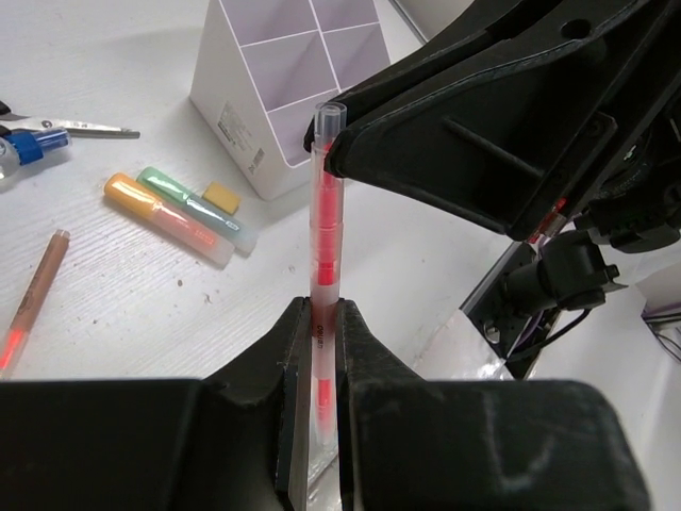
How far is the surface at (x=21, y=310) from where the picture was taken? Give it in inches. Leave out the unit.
11.5
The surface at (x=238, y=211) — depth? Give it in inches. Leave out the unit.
16.3
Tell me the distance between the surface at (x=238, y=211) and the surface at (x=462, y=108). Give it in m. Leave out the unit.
0.325
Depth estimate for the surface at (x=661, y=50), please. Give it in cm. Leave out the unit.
13.5
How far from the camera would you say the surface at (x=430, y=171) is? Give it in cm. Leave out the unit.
12.7
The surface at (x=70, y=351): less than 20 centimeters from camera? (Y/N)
N
